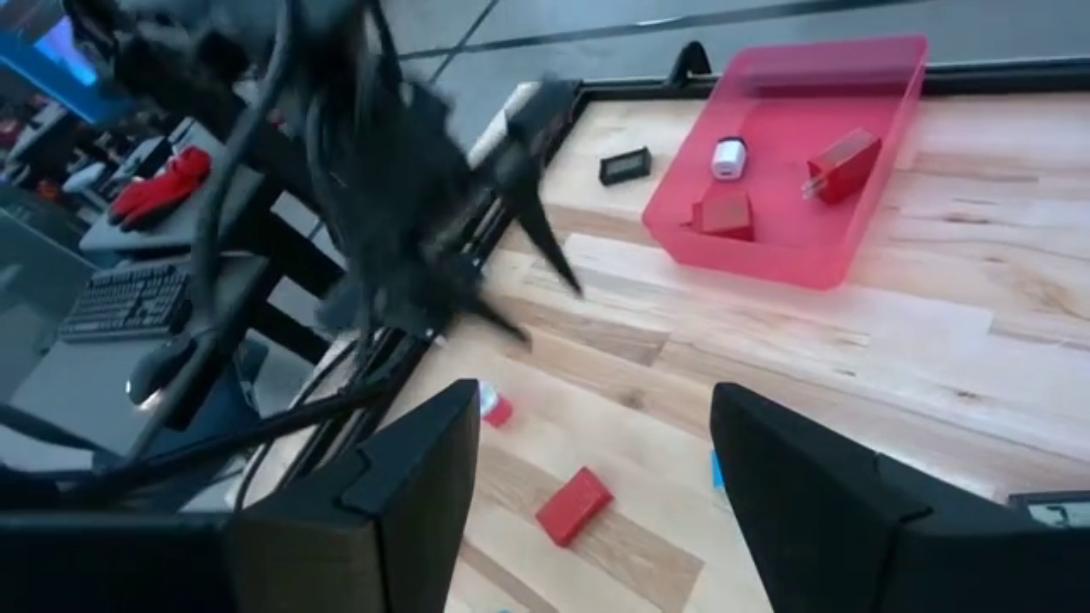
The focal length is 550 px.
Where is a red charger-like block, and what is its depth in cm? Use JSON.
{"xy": [721, 213], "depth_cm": 54.6}
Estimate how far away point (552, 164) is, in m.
0.780
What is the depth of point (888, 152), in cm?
47.9
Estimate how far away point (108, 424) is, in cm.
86.1
